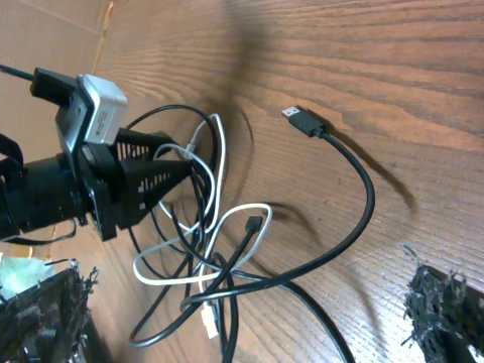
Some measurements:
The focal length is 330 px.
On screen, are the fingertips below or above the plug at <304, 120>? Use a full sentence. The fingertips appear below the plug at <304, 120> in the 2D image.
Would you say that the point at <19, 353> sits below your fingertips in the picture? Yes.
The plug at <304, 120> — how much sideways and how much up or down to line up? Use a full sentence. To center the plug at <304, 120> on the tool axis, the gripper moves 4.9 cm to the right and 0.8 cm up.
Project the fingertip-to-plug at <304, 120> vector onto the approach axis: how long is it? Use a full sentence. The fingertips would draw even with the plug at <304, 120> after a forward move of 17.8 cm.
